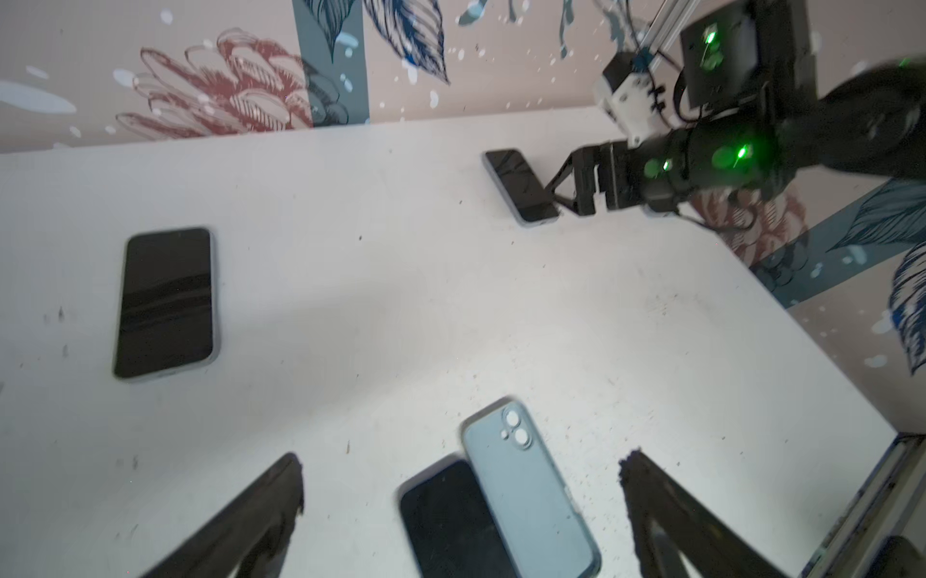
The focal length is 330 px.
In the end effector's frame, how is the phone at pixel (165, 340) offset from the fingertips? Left by 10.3 inches; down by 3.4 inches; forward by 7.1 inches.
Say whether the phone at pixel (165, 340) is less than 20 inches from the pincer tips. Yes.
